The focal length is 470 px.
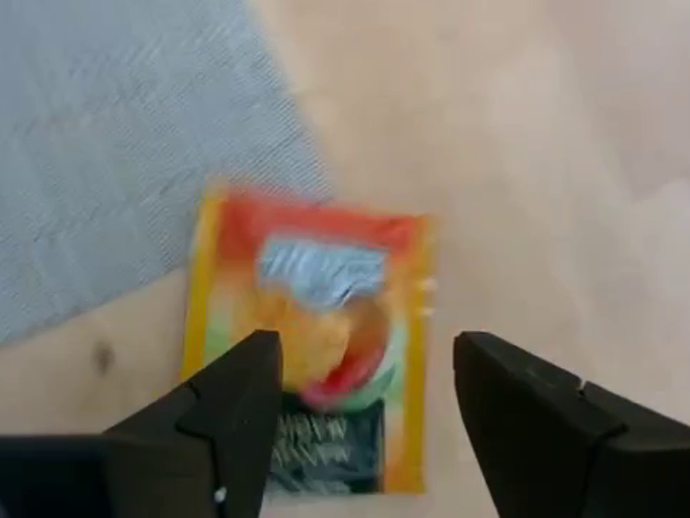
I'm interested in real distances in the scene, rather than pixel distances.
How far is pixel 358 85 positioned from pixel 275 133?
3.1cm

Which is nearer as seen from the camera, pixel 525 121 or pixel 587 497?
pixel 587 497

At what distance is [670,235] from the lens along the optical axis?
0.585 ft

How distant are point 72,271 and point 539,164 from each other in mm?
145

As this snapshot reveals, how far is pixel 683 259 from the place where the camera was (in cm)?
17.9

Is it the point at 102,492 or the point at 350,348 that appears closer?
the point at 102,492

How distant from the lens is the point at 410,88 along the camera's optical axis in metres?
0.146

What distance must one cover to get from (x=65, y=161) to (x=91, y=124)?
11 mm

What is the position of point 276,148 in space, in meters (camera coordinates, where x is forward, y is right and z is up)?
(0.128, -0.019, 0.030)

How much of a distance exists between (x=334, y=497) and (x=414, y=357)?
0.139 feet

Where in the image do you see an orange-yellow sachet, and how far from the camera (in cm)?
[314,338], 12.1 cm

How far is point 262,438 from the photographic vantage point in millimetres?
84

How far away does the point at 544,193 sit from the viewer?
0.522ft

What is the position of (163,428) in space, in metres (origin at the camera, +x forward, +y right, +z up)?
(0.059, -0.024, -0.022)

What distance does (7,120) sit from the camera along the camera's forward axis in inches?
4.13

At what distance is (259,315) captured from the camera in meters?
0.117

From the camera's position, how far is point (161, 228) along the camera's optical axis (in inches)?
4.51

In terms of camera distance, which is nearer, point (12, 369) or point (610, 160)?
point (12, 369)
